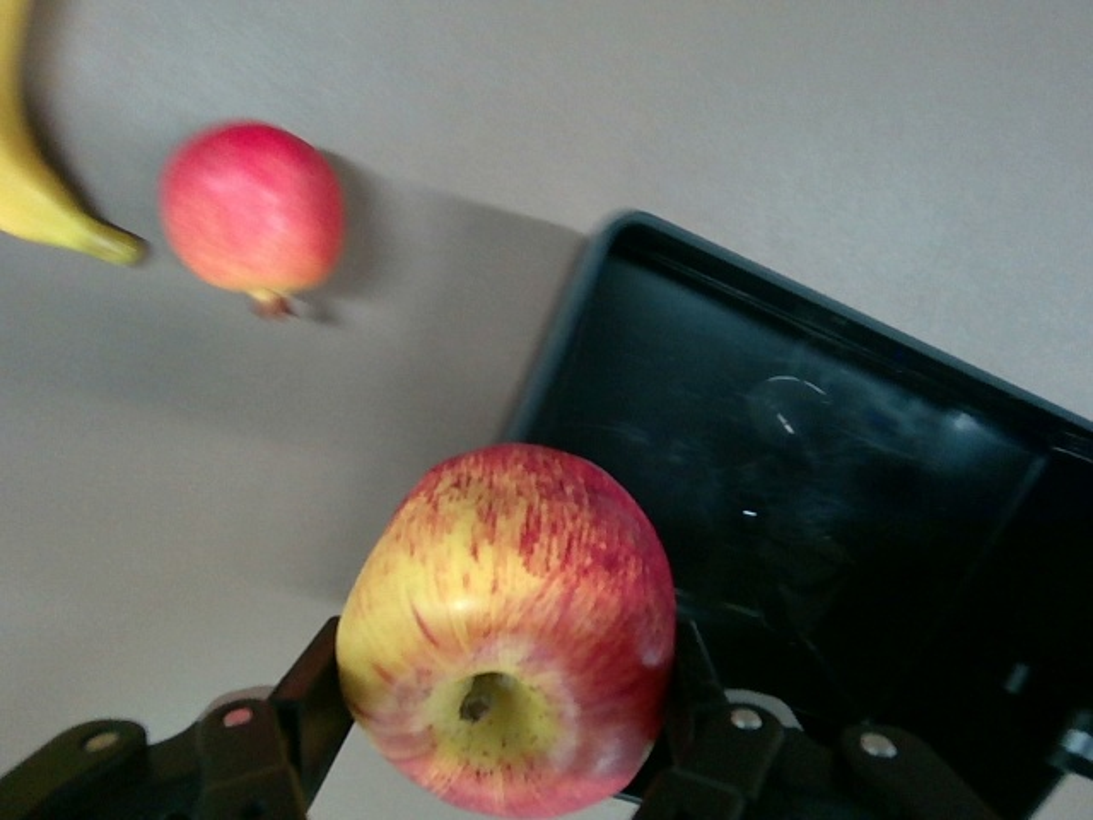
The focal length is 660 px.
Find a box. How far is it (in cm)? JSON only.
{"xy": [854, 497], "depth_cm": 40.7}
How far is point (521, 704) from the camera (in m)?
0.132
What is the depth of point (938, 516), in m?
0.412
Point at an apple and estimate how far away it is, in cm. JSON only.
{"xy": [508, 624], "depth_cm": 11.9}
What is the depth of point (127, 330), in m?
0.359
